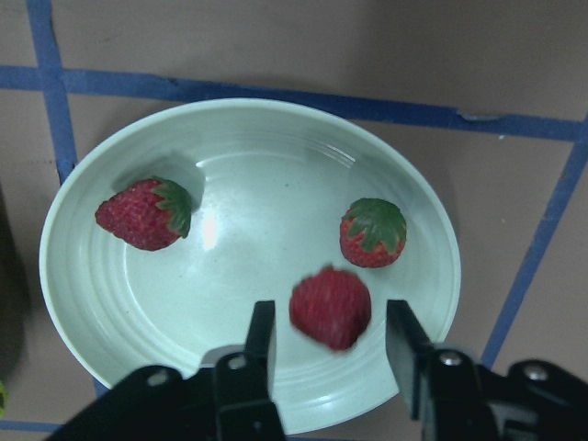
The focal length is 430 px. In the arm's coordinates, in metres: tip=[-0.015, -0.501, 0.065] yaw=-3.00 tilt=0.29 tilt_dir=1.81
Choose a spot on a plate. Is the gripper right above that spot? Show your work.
Plate: pixel (272, 172)
Where the gripper would land: (331, 314)
Gap right in the picture ≈ -0.023 m
Gap up in the picture ≈ 0.037 m
Picture right, in the arm's axes = (cos(yaw), sin(yaw)) = (cos(-3.00), sin(-3.00)) = (-0.990, -0.141)
Picture up, in the arm's axes = (-sin(yaw), cos(yaw)) = (0.141, -0.990)
Move = gap right · picture right + gap up · picture up = -0.023 · (-0.990, -0.141) + 0.037 · (0.141, -0.990) = (0.028, -0.033) m
Target = tip + move = (-0.015, -0.501) + (0.028, -0.033) = (0.013, -0.534) m
Distance to move = √(0.028² + (-0.033)²) = 0.043 m
Lined up (within 0.02 m)? 0.043 ≥ 0.02, so no
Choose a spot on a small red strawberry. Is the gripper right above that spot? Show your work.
Small red strawberry: pixel (148, 215)
Where the gripper would land: (331, 314)
Gap right in the picture ≈ -0.073 m
Gap up in the picture ≈ 0.030 m
Picture right, in the arm's axes = (cos(yaw), sin(yaw)) = (cos(-3.00), sin(-3.00)) = (-0.990, -0.141)
Picture up, in the arm's axes = (-sin(yaw), cos(yaw)) = (0.141, -0.990)
Move = gap right · picture right + gap up · picture up = -0.073 · (-0.990, -0.141) + 0.030 · (0.141, -0.990) = (0.076, -0.019) m
Target = tip + move = (-0.015, -0.501) + (0.076, -0.019) = (0.061, -0.520) m
Distance to move = √(0.076² + (-0.019)²) = 0.078 m
Lined up (within 0.02 m)? 0.078 ≥ 0.02, so no
